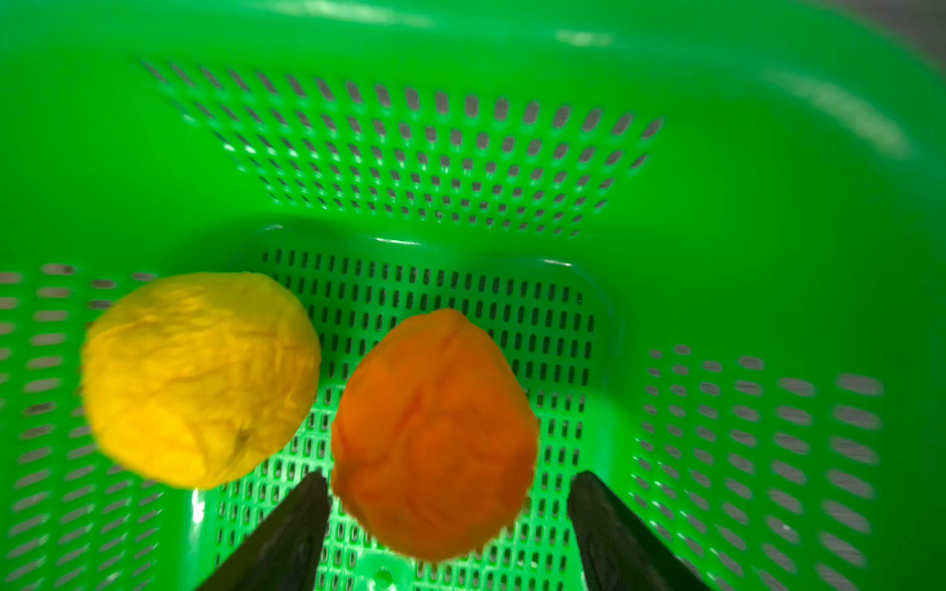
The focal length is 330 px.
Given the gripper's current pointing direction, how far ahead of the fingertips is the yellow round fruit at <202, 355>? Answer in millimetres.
23
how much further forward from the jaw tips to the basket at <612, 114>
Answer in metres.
0.027
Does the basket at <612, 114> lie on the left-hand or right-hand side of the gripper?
right
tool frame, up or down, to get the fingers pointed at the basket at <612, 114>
up
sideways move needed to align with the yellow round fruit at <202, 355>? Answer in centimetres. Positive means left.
8.2
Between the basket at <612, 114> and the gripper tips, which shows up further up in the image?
the basket at <612, 114>
